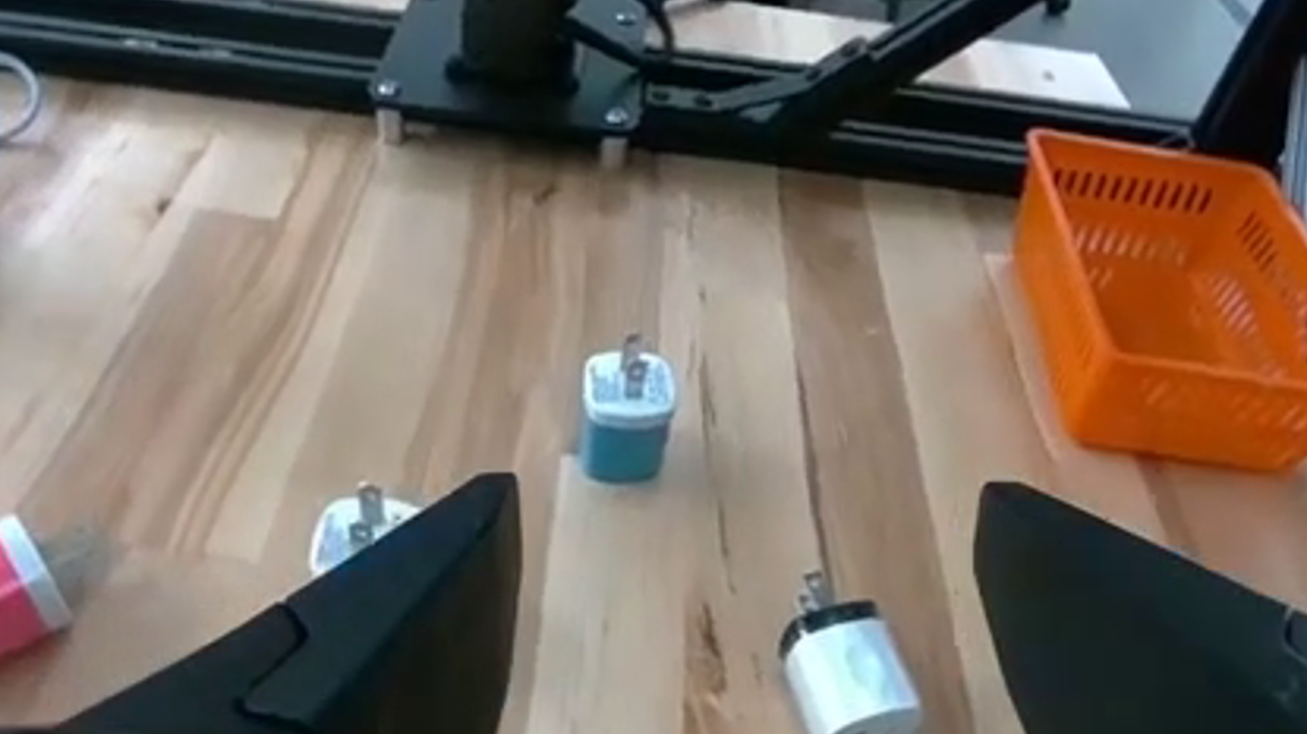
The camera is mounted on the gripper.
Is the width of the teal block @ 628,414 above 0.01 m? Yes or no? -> yes
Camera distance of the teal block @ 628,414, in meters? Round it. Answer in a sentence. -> The estimated depth of the teal block @ 628,414 from the camera is 0.34 m.
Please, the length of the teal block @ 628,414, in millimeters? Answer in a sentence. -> The length of the teal block @ 628,414 is about 51 mm.
